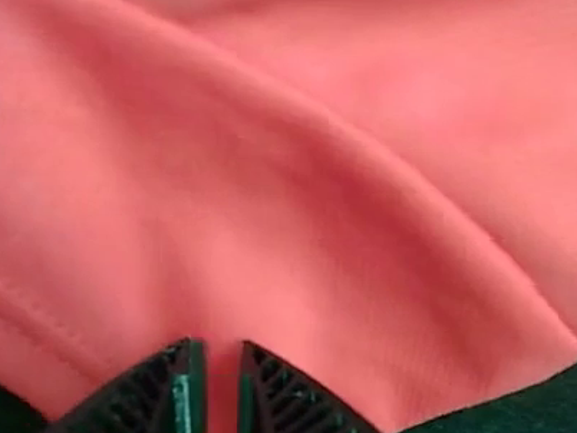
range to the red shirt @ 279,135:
4.9 inches.
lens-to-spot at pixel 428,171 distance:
5.1 inches.
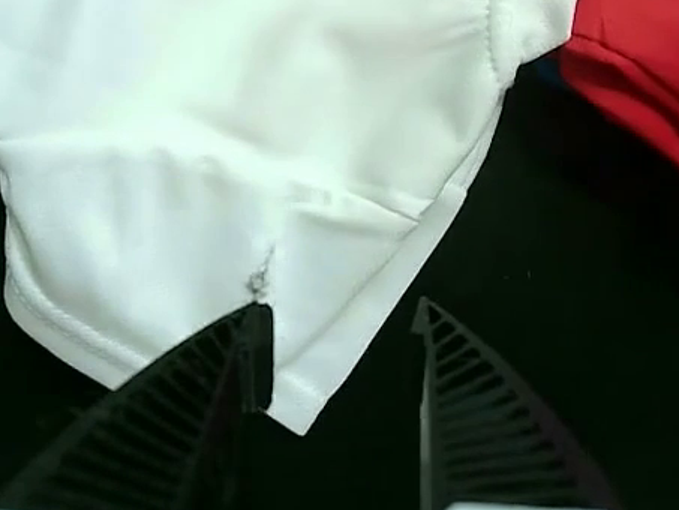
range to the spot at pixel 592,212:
10.2 inches.
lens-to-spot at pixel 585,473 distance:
3.7 inches.
